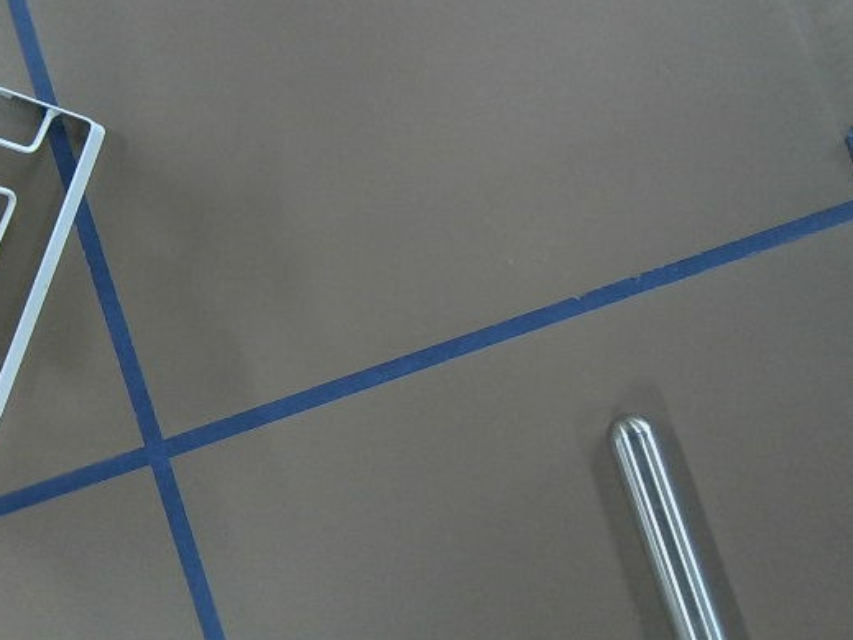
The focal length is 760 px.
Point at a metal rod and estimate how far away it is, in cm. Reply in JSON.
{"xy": [669, 548], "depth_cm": 37.6}
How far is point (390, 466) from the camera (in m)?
0.396
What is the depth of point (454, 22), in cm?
41.3
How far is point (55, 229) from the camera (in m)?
0.401
